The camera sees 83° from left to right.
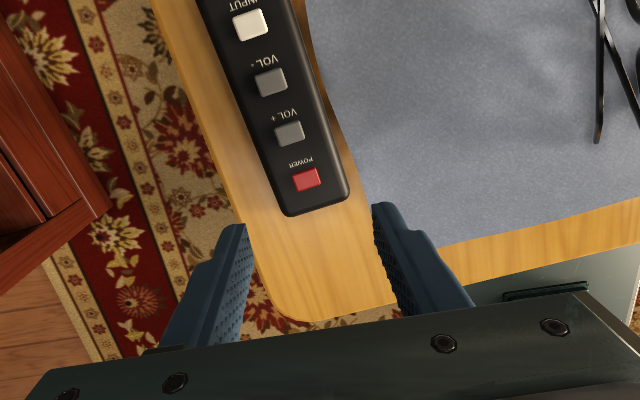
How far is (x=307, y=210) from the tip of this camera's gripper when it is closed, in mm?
71

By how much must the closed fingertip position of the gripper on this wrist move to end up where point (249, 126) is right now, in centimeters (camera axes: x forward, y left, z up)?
(4.9, 3.7, 5.8)

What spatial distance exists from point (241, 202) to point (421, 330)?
0.196m

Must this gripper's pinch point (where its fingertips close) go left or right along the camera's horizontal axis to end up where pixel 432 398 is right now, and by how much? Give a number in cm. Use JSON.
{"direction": "right", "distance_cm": 2.2}

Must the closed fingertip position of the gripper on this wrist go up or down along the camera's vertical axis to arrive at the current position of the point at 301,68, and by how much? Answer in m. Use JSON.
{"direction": "up", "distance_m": 0.087}

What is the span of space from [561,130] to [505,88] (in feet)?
0.169

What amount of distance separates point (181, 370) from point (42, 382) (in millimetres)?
29

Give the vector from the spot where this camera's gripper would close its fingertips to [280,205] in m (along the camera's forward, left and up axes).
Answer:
(0.070, 0.022, 0.011)

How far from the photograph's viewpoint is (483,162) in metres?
0.246

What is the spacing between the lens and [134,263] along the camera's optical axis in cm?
98.9

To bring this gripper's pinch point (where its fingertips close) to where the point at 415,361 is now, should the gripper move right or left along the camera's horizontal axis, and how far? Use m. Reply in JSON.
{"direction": "right", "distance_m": 0.021}

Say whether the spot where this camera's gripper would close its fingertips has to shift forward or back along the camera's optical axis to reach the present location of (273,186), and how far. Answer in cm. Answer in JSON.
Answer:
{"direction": "forward", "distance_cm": 6.4}

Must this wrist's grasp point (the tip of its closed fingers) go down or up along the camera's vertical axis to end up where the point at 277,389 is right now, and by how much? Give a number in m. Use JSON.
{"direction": "down", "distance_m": 0.018}

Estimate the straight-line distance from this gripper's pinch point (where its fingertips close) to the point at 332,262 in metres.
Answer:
0.115

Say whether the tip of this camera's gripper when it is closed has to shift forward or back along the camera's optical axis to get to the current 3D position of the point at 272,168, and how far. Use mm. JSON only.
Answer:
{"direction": "forward", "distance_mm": 57}

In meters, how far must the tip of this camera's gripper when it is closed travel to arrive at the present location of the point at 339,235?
0.103

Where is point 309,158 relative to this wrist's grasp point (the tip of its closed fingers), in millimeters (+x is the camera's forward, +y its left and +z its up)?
(56, 3, 40)

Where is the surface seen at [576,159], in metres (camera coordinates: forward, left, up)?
(0.249, -0.176, 0.028)

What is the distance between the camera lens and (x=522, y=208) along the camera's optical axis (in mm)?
261

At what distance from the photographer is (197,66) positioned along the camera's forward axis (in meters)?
0.215
